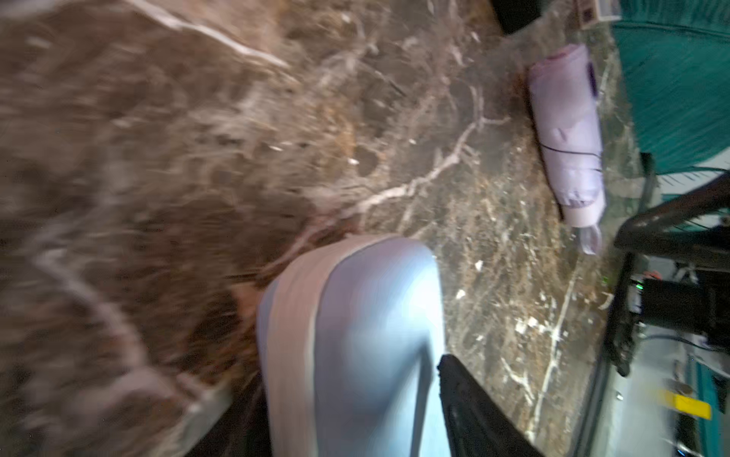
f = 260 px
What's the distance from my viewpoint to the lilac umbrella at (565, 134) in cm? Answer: 22.9 cm.
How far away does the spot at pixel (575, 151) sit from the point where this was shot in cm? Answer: 23.2 cm.
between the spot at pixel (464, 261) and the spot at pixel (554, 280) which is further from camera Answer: The spot at pixel (554, 280).
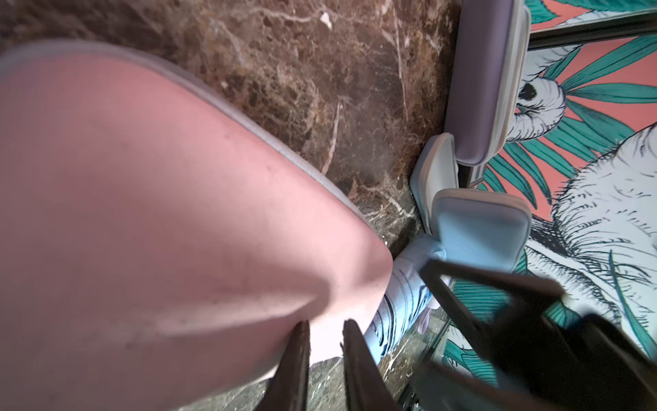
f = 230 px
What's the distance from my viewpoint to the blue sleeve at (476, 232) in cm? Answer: 22.1 cm.
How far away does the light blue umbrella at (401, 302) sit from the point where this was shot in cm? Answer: 22.4 cm.
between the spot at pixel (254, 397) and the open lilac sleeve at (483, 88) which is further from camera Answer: The open lilac sleeve at (483, 88).
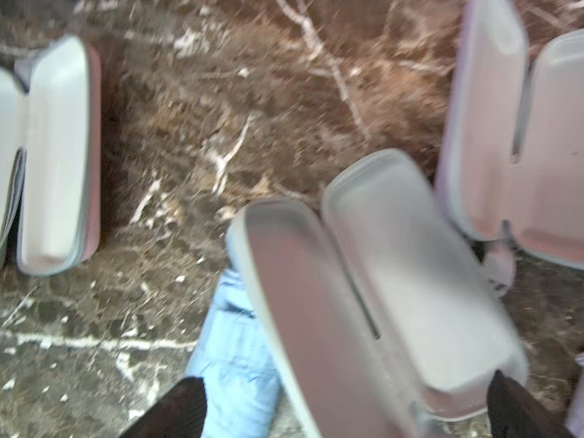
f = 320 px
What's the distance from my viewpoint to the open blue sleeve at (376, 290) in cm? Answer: 23.3 cm.
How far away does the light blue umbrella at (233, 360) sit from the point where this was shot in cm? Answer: 22.0 cm.
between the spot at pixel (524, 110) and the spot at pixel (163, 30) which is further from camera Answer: The spot at pixel (163, 30).
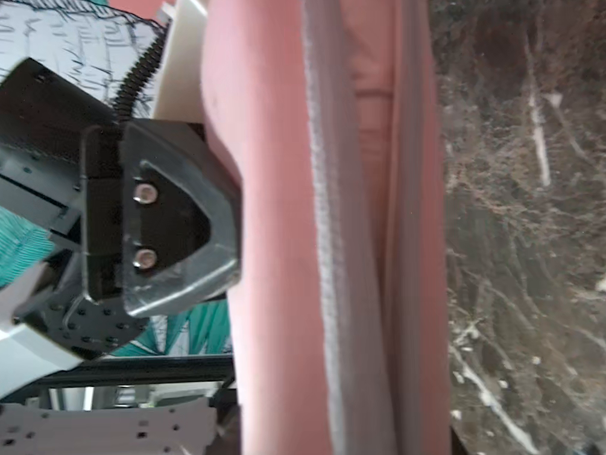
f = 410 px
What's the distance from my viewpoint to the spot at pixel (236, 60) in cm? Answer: 8.2 cm.
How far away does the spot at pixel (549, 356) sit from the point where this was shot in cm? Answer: 20.2 cm.
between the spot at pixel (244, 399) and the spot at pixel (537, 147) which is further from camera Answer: The spot at pixel (537, 147).
